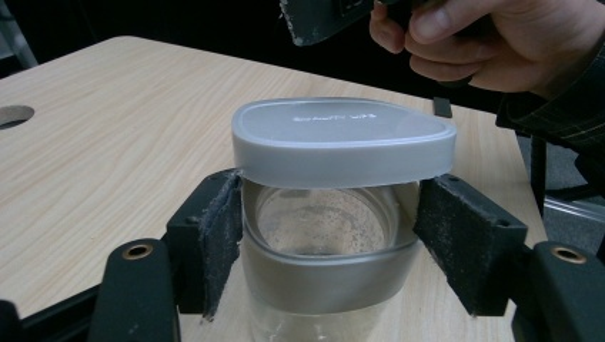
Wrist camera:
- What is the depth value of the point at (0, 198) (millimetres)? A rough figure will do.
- ~237 millimeters
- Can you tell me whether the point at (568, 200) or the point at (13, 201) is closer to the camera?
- The point at (13, 201)
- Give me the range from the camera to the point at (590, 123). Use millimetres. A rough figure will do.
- ~200 millimeters
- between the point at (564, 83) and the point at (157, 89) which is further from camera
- The point at (157, 89)
